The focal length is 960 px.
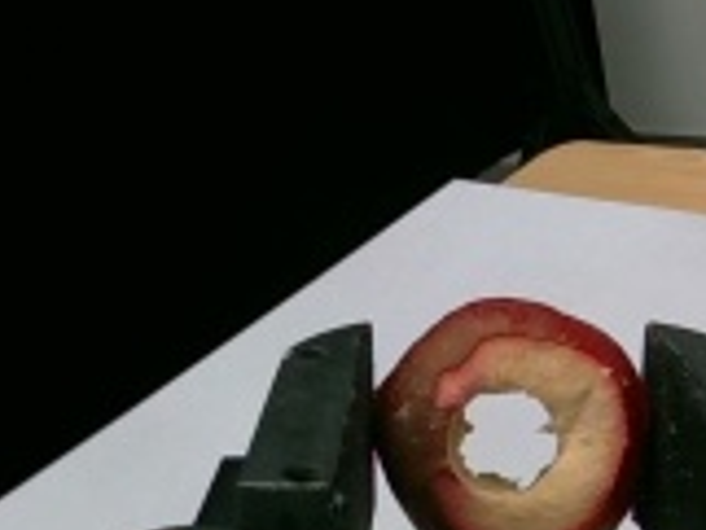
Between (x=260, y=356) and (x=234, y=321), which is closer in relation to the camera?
(x=260, y=356)

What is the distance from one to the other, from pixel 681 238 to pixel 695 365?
1.333 ft

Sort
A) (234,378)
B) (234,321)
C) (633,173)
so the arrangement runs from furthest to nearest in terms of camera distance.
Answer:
(234,321)
(633,173)
(234,378)

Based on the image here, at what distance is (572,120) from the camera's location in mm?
1611

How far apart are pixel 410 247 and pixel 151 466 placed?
20.5 cm

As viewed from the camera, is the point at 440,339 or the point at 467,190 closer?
the point at 440,339

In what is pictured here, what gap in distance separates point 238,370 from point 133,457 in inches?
2.98

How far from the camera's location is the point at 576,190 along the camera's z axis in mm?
606

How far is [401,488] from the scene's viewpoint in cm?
8.1

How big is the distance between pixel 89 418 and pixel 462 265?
3.075 feet

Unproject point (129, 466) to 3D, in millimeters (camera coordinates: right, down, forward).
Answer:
(-113, 104, 490)

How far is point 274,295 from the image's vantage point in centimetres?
147.7

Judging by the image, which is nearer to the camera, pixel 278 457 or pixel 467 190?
pixel 278 457

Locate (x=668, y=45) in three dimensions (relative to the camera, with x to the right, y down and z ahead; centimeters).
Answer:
(56.6, -39.0, 169.6)

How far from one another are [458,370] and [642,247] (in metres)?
0.42

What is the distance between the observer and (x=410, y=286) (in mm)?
539

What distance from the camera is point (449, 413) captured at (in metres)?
0.08

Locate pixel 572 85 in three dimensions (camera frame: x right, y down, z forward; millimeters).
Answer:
(364, -294, 1575)

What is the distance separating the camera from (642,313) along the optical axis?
0.43 metres

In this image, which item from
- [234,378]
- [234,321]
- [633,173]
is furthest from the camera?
[234,321]

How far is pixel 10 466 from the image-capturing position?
4.246 feet

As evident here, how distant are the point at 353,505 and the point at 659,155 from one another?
0.57 m

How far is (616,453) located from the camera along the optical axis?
0.08 m
